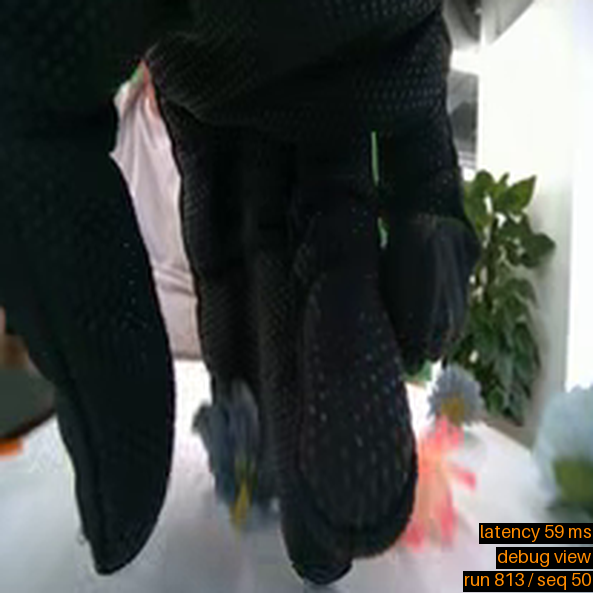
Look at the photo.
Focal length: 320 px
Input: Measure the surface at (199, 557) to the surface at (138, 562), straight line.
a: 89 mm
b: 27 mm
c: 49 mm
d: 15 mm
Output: d
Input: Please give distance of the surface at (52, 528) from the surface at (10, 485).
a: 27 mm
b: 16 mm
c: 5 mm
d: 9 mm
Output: a
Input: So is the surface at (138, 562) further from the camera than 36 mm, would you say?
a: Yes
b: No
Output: a
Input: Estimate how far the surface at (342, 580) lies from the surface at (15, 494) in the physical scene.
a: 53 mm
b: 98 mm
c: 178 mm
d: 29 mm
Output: b
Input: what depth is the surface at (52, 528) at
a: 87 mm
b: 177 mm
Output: a
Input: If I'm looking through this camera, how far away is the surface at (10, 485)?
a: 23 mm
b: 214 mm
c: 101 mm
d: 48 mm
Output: c
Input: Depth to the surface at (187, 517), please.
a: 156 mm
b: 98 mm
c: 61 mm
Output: b
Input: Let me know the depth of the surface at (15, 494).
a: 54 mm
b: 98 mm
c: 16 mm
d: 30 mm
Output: b
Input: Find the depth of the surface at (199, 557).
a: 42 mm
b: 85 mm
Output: b
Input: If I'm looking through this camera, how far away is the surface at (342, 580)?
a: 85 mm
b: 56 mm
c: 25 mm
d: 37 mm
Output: a
